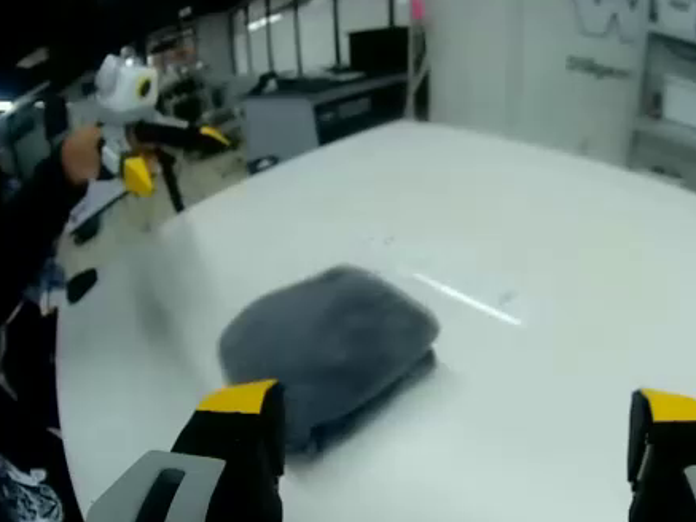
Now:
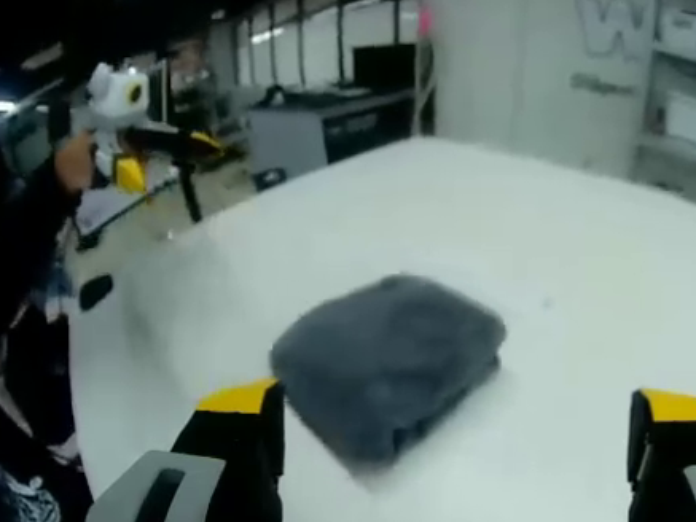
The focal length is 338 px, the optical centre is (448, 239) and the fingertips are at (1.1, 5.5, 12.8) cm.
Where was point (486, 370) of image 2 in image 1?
[419, 368]
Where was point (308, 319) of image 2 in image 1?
[251, 310]
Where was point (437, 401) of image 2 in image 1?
[360, 399]
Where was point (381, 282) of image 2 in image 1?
[324, 273]
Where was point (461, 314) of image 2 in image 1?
[392, 310]
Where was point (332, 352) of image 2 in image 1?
[267, 345]
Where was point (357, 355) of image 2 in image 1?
[290, 349]
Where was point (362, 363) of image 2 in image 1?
[293, 358]
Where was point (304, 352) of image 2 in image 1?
[245, 344]
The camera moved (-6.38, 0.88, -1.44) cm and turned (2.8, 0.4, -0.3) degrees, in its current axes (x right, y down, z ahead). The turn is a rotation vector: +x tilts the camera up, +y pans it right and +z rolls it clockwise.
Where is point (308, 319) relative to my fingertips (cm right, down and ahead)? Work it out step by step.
In image 1: (251, 310)
Lens distortion: too large to triangulate
Depth by eye ~ 31.0 cm
Right of the camera ~ -14.0 cm
Down from the camera ~ 8.0 cm
Offset = (right, down, depth) - fingertips = (-14.0, 8.0, 31.0) - (1.1, 5.5, 12.8) = (-15.1, 2.5, 18.2) cm
Is that point where the fingertips would close? no
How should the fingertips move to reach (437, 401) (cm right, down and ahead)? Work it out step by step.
In image 1: (360, 399)
Lens distortion: too large to triangulate
Depth by eye ~ 25.3 cm
Right of the camera ~ -1.0 cm
Down from the camera ~ 13.3 cm
Offset = (right, down, depth) - fingertips = (-1.0, 13.3, 25.3) - (1.1, 5.5, 12.8) = (-2.1, 7.8, 12.5) cm
Is that point where the fingertips would close? no
